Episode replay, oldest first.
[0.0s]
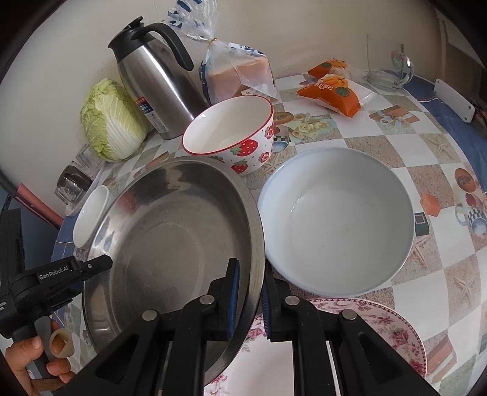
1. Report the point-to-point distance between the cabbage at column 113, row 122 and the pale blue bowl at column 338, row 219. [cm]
44
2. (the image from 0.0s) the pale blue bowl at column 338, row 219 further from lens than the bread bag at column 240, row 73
no
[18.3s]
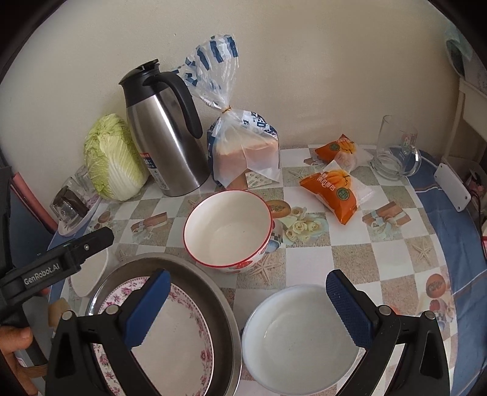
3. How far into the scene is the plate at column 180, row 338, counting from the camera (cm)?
17
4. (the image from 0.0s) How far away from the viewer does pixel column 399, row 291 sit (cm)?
11
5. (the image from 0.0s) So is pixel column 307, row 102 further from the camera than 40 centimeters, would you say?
no
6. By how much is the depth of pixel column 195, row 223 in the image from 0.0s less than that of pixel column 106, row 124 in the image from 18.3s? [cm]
8
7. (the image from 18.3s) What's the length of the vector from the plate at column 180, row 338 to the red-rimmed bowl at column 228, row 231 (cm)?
18
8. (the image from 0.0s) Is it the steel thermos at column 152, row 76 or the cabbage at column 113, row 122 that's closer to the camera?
steel thermos
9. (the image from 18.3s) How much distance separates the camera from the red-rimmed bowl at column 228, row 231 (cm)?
29
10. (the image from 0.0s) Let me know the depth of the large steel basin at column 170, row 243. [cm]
18
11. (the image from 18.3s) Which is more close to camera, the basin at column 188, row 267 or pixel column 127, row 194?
basin at column 188, row 267
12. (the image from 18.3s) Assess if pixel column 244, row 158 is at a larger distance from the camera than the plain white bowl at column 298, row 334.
yes
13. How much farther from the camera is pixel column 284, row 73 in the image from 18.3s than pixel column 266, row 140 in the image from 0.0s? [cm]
11
